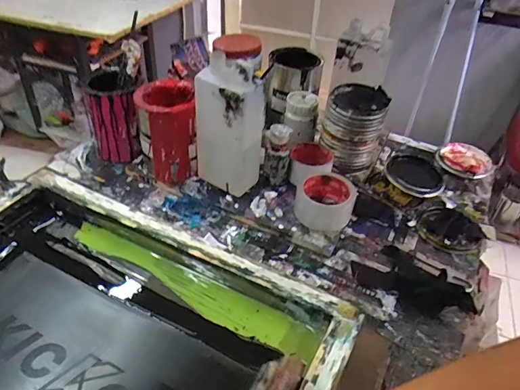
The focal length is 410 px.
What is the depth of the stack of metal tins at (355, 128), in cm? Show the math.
Edge pixels: (367, 84), (340, 173)
Physical size ~ 16.8 cm
Size in pixels = sqrt((367 - 340)**2 + (173 - 84)**2) = 93 px
Depth = focal length * physical size / size in pixels = 410 * 16.8 / 93 = 74.1 cm
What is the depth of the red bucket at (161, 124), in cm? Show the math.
Edge pixels: (163, 78), (171, 185)
Physical size ~ 18.6 cm
Size in pixels = sqrt((171 - 163)**2 + (185 - 78)**2) = 107 px
Depth = focal length * physical size / size in pixels = 410 * 18.6 / 107 = 71.3 cm
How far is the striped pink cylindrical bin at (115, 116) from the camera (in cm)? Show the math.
Edge pixels: (108, 69), (114, 163)
Physical size ~ 17.3 cm
Size in pixels = sqrt((114 - 108)**2 + (163 - 69)**2) = 94 px
Depth = focal length * physical size / size in pixels = 410 * 17.3 / 94 = 75.5 cm
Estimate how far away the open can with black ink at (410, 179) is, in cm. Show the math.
Edge pixels: (366, 180), (444, 180)
Physical size ~ 14.1 cm
Size in pixels = 444 - 366 = 78 px
Depth = focal length * physical size / size in pixels = 410 * 14.1 / 78 = 74.1 cm
